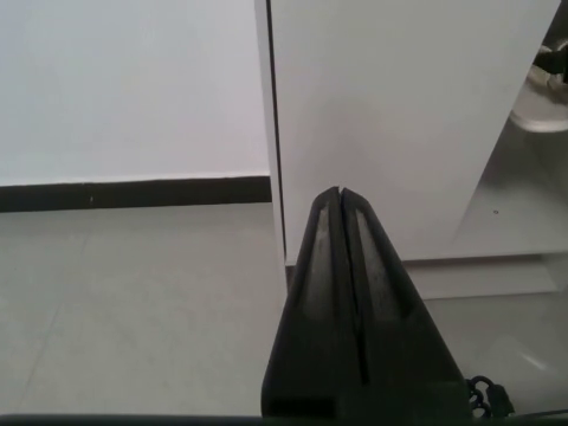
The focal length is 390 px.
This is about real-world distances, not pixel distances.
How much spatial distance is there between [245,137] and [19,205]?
1.733ft

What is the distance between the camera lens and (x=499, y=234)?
25.35 inches

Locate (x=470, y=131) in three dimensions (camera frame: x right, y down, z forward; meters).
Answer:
(0.216, -0.095, 0.435)

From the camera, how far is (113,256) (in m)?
0.811

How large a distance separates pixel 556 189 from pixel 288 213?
543mm

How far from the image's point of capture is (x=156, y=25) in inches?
24.65

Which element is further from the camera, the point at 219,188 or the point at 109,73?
the point at 219,188

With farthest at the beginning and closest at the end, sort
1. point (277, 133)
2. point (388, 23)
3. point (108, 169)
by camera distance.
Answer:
point (108, 169) > point (277, 133) > point (388, 23)

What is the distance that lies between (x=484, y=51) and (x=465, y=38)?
0.026 meters

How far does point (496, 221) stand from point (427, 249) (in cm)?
16.7

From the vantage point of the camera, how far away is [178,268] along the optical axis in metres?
0.791

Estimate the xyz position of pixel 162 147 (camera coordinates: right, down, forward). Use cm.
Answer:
(-24.5, -13.2, 79.0)

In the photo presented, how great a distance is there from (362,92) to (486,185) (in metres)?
0.444

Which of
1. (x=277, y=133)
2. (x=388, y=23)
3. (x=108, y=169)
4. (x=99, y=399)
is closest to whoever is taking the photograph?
(x=388, y=23)

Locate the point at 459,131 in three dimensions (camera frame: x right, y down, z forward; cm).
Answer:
(20.3, -9.4, 43.5)

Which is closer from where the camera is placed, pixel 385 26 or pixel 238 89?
pixel 385 26

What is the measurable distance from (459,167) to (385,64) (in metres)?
0.181

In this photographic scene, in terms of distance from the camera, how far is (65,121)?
74.5 cm

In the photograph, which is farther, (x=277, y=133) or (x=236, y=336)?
(x=236, y=336)

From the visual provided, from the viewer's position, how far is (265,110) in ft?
1.319

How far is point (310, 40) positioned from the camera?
1.167 feet

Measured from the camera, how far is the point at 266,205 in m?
0.873

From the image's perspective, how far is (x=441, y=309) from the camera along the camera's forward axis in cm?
72.3
